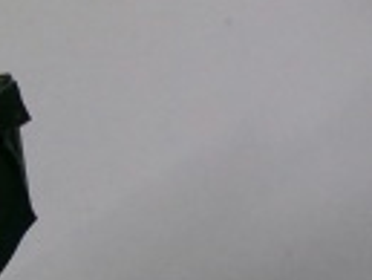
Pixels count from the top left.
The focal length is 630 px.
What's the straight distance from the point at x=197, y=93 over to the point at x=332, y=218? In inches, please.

Approximately 2.3in

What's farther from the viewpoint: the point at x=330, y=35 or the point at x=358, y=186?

The point at x=330, y=35

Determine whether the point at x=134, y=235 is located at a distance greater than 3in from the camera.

Yes

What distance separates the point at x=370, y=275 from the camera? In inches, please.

Approximately 5.6in

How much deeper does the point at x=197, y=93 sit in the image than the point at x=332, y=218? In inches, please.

Approximately 1.4in

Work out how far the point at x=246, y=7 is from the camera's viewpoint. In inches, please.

Approximately 8.1in

